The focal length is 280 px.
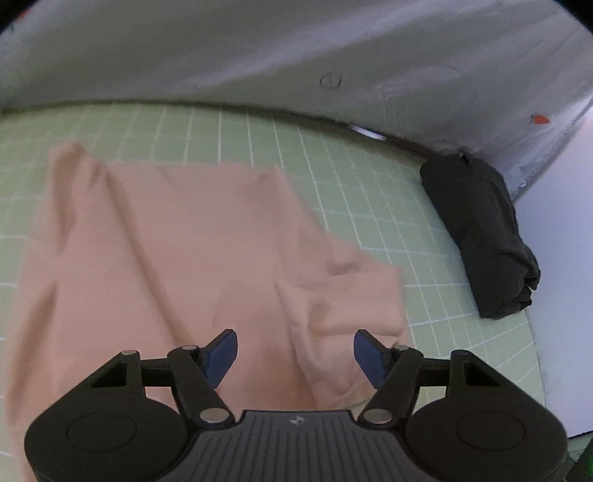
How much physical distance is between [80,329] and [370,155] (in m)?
0.440

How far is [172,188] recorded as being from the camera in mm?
237

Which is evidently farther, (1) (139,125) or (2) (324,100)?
(2) (324,100)

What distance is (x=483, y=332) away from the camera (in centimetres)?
33.8

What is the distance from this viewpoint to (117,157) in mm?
228

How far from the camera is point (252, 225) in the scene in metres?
0.255

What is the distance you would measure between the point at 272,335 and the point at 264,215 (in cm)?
11.8

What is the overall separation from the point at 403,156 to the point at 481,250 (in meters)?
0.243

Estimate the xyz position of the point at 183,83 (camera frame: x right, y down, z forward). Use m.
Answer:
(-0.140, -0.233, 0.263)

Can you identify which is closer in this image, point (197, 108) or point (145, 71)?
point (145, 71)

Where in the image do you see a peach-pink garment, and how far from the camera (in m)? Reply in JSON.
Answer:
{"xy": [166, 241], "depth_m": 0.213}

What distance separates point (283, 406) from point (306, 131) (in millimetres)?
356

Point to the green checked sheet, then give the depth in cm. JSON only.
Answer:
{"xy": [333, 166], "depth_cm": 35.4}

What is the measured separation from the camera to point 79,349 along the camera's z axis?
0.131m

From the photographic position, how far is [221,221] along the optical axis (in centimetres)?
24.3

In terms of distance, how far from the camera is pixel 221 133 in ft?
0.987

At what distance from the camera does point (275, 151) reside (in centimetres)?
32.1

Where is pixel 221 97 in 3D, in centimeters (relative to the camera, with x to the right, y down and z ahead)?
(-9.5, -22.3, 29.2)

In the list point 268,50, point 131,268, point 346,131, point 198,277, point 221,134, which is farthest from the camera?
point 346,131
